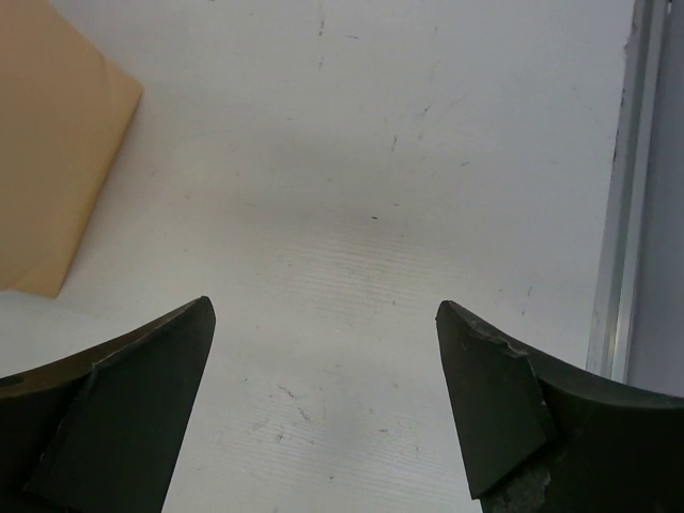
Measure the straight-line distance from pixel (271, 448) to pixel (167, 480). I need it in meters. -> Roughly 0.241 meters in a straight line.
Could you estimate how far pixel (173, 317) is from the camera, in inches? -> That's 4.7 inches.
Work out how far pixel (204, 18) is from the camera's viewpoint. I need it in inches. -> Approximately 15.6 inches.
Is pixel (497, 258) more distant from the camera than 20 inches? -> no
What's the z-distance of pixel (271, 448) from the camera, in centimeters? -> Somewhere near 33.6 centimeters.
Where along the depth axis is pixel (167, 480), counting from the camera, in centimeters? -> It's about 11.2 centimeters away.
